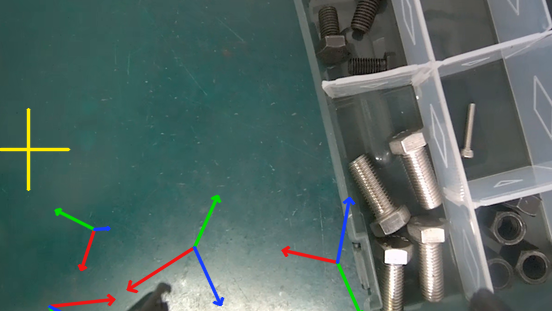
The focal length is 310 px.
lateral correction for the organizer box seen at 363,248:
Right.
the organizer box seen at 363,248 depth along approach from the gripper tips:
69 millimeters.
